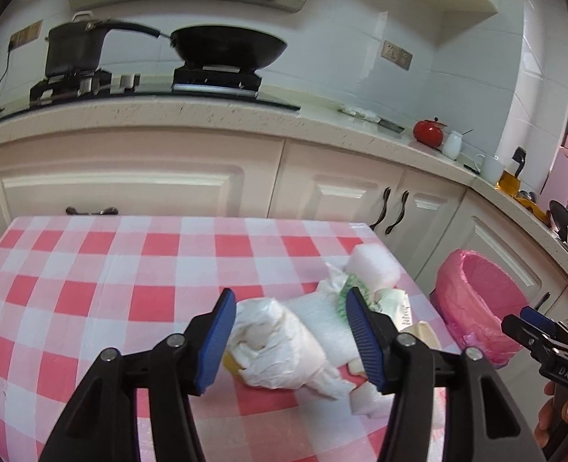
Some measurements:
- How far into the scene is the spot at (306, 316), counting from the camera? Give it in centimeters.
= 23.4
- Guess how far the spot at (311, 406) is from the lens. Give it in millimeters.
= 193
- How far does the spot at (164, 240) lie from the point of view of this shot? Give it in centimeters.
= 34.5
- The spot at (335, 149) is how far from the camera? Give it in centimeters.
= 42.7
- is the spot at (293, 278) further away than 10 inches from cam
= Yes.
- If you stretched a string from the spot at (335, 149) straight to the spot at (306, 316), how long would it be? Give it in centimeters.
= 31.4
